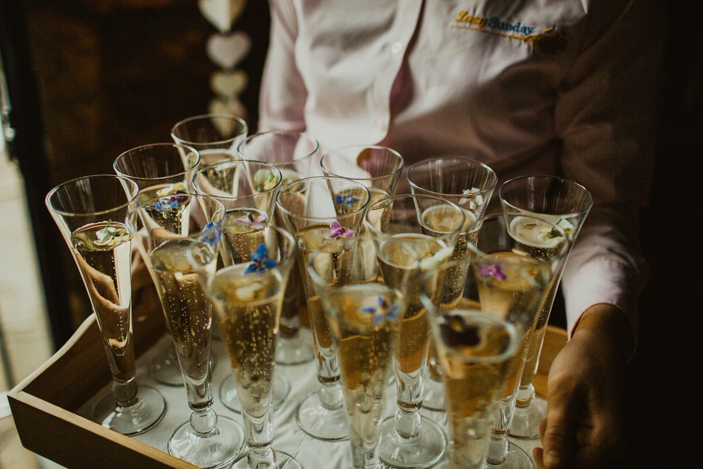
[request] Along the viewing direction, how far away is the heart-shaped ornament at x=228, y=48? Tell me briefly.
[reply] The camera is 1450 millimeters from the heart-shaped ornament at x=228, y=48.
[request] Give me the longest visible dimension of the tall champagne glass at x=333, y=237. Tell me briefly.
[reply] Somewhere around 196 millimeters.
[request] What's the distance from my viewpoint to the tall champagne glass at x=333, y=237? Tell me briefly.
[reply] Maybe 654 millimeters.
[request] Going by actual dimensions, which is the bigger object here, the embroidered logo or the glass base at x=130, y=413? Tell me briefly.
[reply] The embroidered logo is physically larger.
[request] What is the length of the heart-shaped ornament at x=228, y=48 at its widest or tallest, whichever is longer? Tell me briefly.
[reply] Somewhere around 70 millimeters.
